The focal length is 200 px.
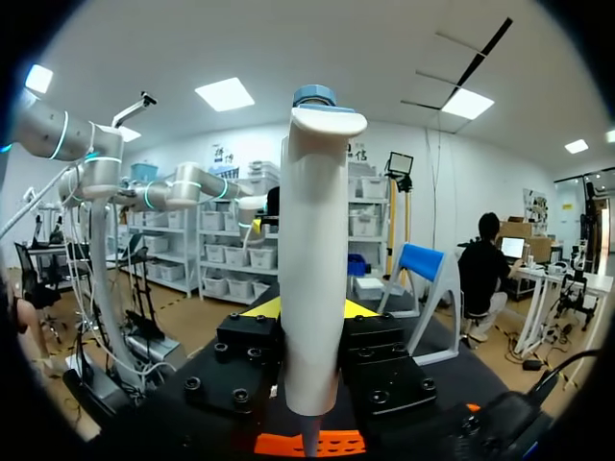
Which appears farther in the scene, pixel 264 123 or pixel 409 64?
pixel 264 123

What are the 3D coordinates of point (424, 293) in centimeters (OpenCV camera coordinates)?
(168.4, 103.2, 257.3)

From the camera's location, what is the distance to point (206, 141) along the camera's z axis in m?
2.950

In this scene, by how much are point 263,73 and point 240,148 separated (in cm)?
139.8

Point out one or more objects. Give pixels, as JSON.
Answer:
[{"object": "pipette", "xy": [316, 279]}]

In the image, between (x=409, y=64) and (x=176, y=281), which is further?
(x=176, y=281)

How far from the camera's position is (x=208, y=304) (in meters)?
2.241

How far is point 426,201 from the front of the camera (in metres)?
2.555

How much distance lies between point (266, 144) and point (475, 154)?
3.469 metres

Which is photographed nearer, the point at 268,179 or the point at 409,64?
the point at 409,64

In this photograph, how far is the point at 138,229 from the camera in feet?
8.516

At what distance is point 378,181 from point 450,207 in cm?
142.4

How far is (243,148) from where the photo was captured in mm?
2864

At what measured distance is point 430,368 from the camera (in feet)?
1.029

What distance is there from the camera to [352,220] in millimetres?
2146

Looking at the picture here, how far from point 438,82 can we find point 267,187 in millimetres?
2353

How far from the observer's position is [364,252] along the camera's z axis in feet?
8.774

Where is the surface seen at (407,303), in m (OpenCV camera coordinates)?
(0.404, 0.330, 0.737)
